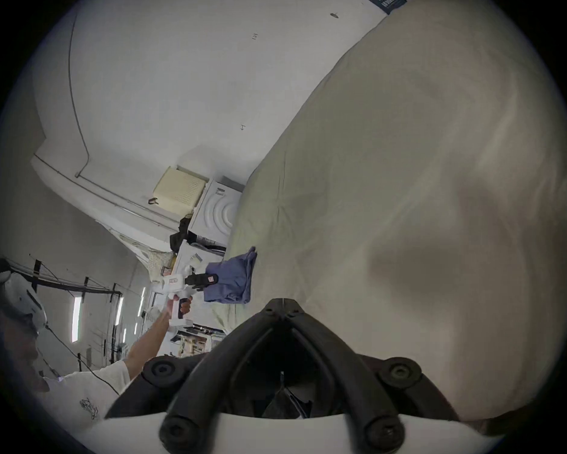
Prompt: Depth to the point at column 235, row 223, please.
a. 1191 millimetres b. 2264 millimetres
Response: a

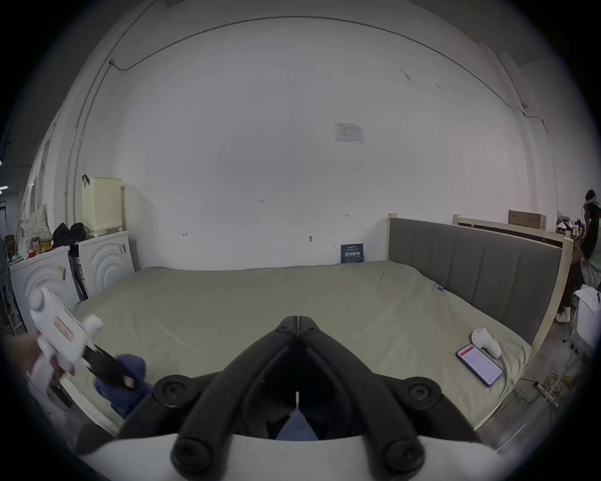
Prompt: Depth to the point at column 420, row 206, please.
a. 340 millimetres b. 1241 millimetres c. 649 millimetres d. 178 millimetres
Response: b

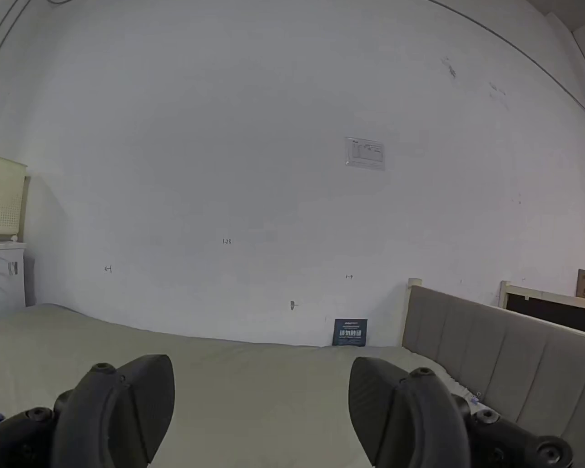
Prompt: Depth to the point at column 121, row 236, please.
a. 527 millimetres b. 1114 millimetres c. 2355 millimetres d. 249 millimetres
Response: b

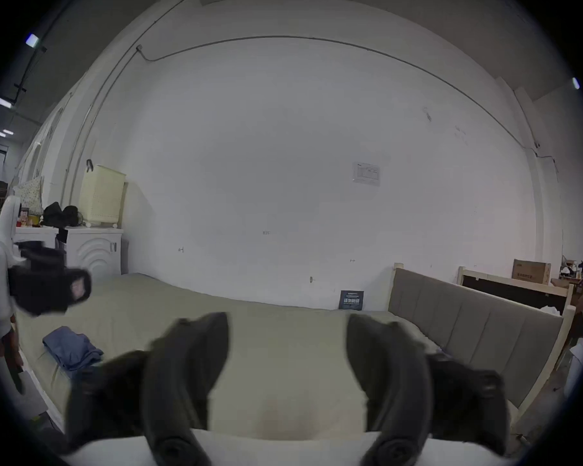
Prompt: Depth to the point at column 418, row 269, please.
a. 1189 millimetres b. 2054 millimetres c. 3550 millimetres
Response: a

